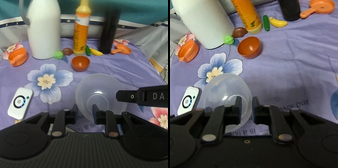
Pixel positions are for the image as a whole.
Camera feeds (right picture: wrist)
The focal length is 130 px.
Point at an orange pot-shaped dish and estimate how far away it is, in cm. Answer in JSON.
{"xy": [188, 52], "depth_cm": 45.0}
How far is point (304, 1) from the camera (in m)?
0.40
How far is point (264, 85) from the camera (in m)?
0.30
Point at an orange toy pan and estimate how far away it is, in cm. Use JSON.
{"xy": [320, 6], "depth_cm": 35.4}
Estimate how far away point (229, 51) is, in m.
0.41
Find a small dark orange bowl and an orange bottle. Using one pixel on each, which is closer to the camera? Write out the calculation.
Small dark orange bowl: at (249, 47), depth ≈ 36.4 cm
Orange bottle: at (242, 4), depth ≈ 32.2 cm
Comparison: 32.2 < 36.4
Closer to the camera: orange bottle
